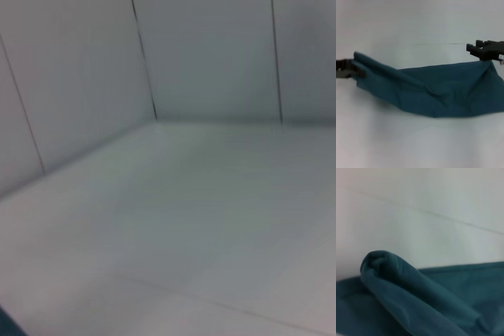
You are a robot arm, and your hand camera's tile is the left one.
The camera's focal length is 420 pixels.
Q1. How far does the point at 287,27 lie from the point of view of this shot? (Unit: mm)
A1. 829 mm

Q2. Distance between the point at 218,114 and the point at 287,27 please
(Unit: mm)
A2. 263 mm

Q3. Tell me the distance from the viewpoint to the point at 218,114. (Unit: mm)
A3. 1015 mm

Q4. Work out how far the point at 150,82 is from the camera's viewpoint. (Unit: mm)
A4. 1091 mm

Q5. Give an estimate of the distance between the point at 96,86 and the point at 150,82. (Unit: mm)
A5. 175 mm

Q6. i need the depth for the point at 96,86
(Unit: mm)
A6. 965 mm

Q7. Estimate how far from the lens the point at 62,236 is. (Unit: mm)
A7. 634 mm

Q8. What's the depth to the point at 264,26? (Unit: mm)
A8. 855 mm

